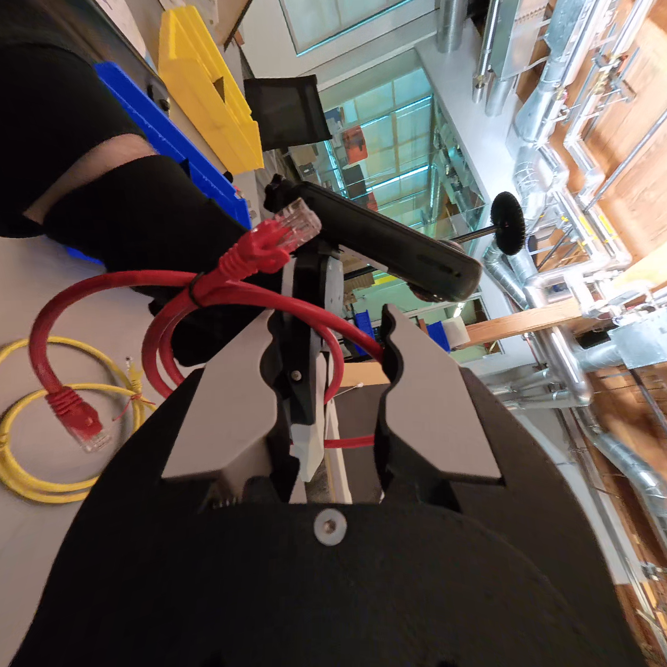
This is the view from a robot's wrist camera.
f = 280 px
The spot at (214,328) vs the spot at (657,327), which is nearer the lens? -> spot at (214,328)
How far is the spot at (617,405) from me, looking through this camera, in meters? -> 3.25
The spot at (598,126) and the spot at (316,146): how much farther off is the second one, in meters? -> 2.09
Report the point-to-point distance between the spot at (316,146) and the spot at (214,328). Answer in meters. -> 5.74
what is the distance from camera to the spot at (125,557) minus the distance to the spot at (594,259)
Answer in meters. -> -2.34
